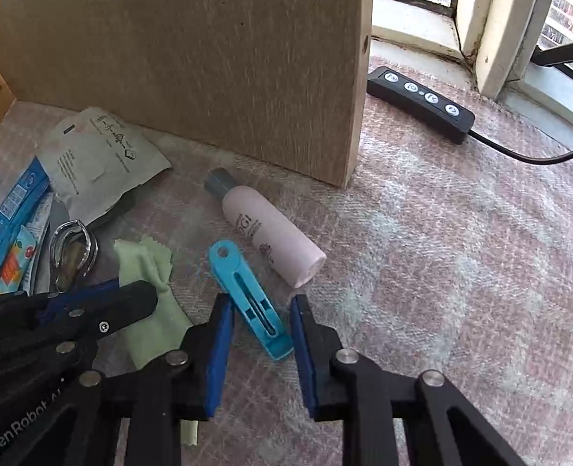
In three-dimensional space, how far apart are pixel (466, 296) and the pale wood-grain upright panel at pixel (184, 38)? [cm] 18.3cm
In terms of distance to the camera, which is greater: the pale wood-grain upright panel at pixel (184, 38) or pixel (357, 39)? the pale wood-grain upright panel at pixel (184, 38)
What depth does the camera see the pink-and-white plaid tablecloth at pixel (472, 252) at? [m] 0.128m
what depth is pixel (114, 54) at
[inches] 5.0in
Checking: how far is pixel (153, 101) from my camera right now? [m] 0.156m
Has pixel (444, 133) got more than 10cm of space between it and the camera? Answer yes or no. yes
